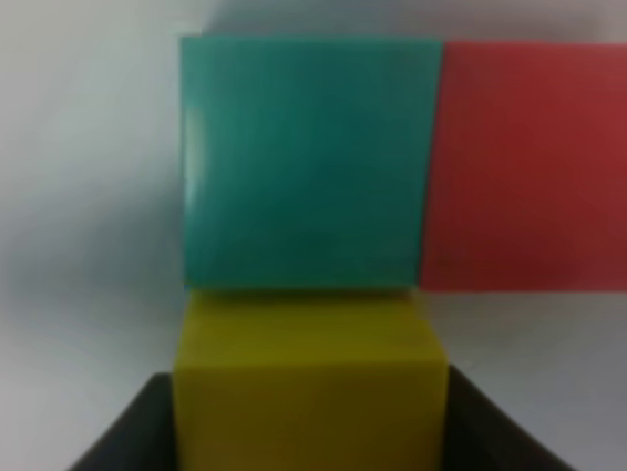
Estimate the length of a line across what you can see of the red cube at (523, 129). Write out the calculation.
Actual size ≈ 4.1 cm
Edges: (523, 42), (523, 290)
Size in pixels = 290 - 42 = 248 px
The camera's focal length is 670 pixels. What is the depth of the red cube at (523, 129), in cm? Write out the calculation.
Distance from the camera = focal length × actual size / size in pixels = 670 × 4.1 / 248 = 11.1 cm
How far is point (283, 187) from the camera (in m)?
0.113
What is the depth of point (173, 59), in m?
0.144
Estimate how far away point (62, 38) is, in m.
0.142
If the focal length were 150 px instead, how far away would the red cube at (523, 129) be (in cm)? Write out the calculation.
Distance from the camera = focal length × actual size / size in pixels = 150 × 4.1 / 248 = 2.5 cm
